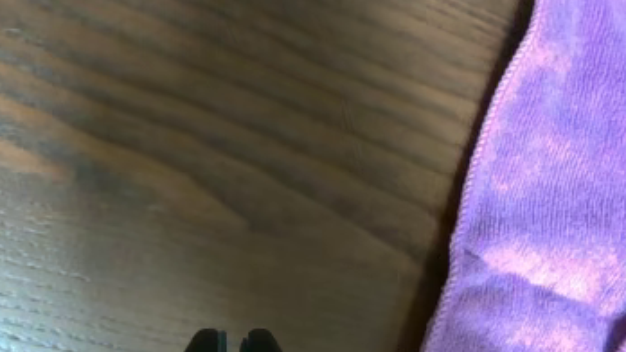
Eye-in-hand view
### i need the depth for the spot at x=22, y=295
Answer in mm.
170

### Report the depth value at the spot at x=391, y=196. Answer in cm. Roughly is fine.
22

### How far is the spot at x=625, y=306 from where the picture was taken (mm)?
267

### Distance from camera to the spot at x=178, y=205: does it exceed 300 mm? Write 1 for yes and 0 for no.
0

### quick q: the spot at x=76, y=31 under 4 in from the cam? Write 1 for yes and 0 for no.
0

